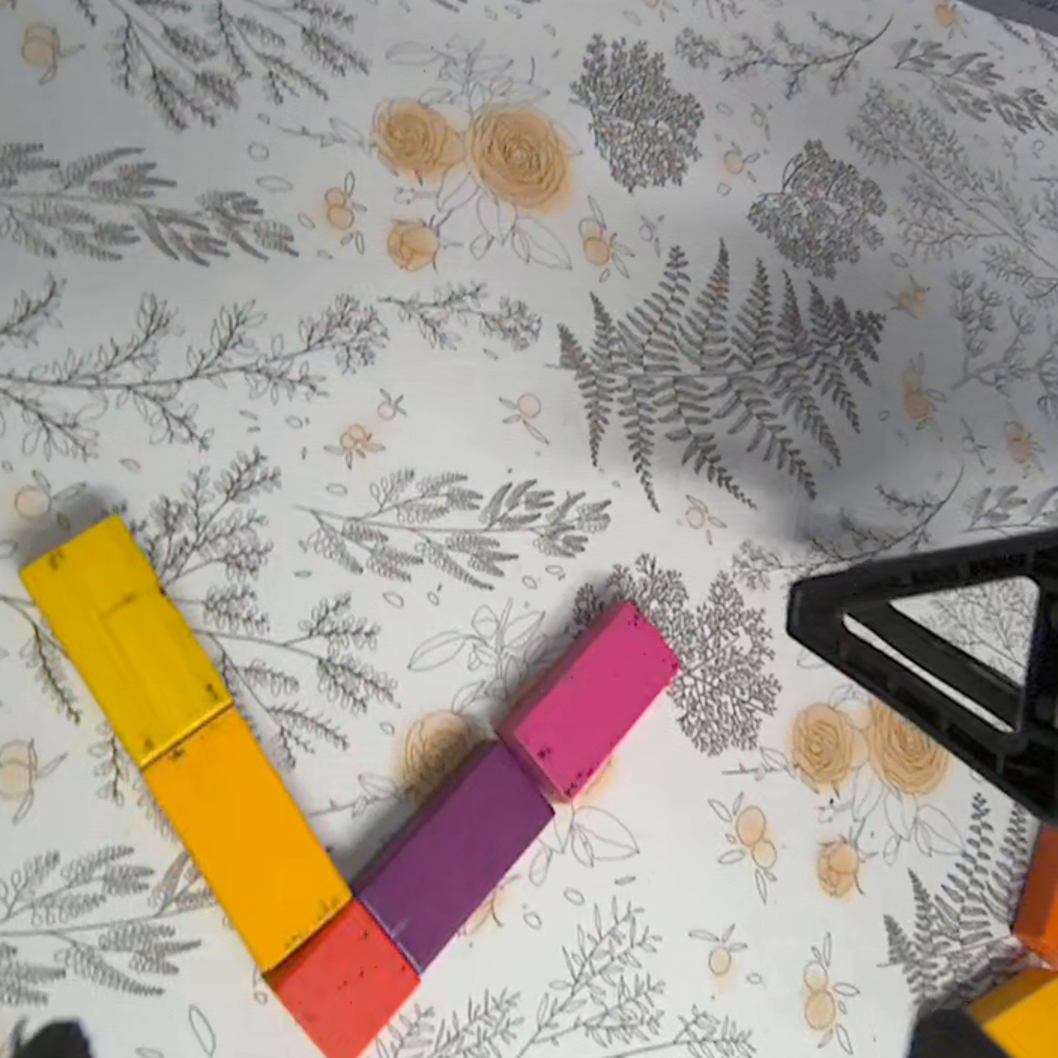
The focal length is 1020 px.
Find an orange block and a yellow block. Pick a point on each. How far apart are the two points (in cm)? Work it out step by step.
Orange block: pixel (340, 983), depth ≈ 27.4 cm
Yellow block: pixel (99, 594), depth ≈ 27.2 cm
Offset across the image ≈ 11.8 cm
Depth offset = 27.4 - 27.2 = 0.2 cm
Distance = √(offset across the image² + depth offset²) = √(11.8² + 0.2²) = 11.8 cm
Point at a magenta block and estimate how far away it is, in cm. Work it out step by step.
Location: (619, 663)
Edges: (533, 768), (650, 624)
Size in the image = √((650 - 533)² + (768 - 624)²) = 186 px
Physical size ≈ 5.9 cm
Distance from the camera = focal length · physical size / size in the image = 1020 · 5.9 / 186 = 32.4 cm
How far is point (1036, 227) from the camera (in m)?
0.48
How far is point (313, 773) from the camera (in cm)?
29.8
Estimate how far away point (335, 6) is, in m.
0.36
